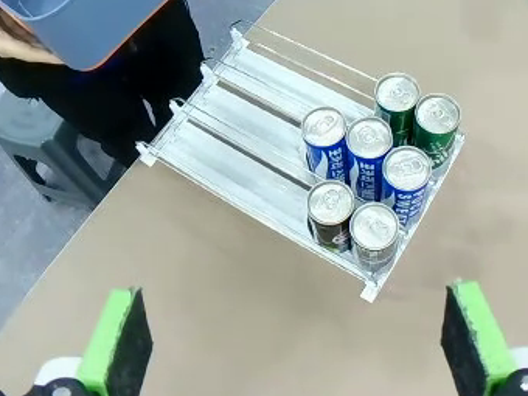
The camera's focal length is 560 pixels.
How wide does the hand have to open to take the dark can @ (331, 199) in inches?
roughly 1.8 inches
